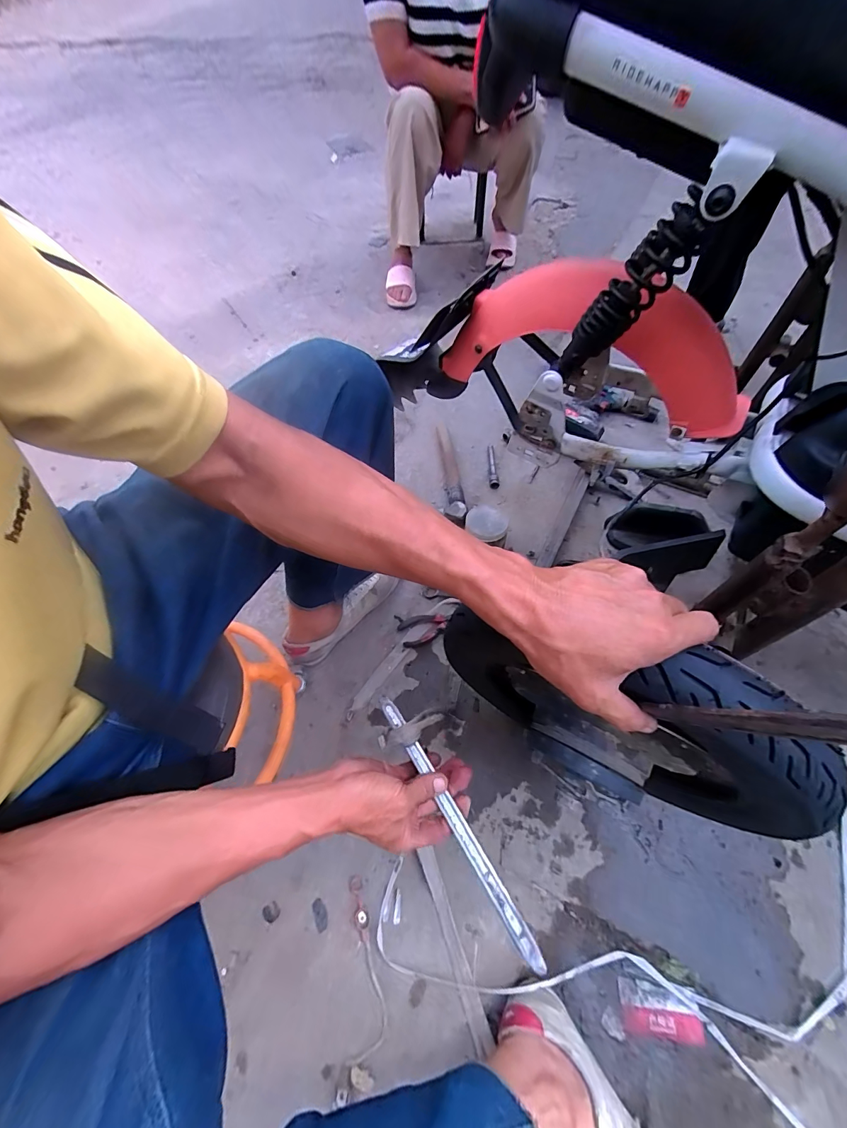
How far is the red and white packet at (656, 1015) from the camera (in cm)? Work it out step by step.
Edges: (618, 978), (703, 1044)
Actual span across the line of sight ≈ 13.5 cm
Span in pixels = √((703 - 618)² + (1044 - 978)²) = 108 px
Focal length ≈ 400 px
Depth = focal length × actual span / span in pixels = 400 × 13.5 / 108 = 50.0 cm
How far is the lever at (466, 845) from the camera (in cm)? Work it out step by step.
Edges: (386, 699), (544, 976)
Actual span across the line of sight ≈ 34.2 cm
Span in pixels = √((544 - 386)² + (976 - 699)²) = 319 px
Depth = focal length × actual span / span in pixels = 400 × 34.2 / 319 = 42.9 cm
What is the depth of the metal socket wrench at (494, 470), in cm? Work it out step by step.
Edges: (488, 445), (495, 490)
Actual span across the line of sight ≈ 10.7 cm
Span in pixels = √((495 - 488)² + (490 - 445)²) = 46 px
Depth = focal length × actual span / span in pixels = 400 × 10.7 / 46 = 93.0 cm
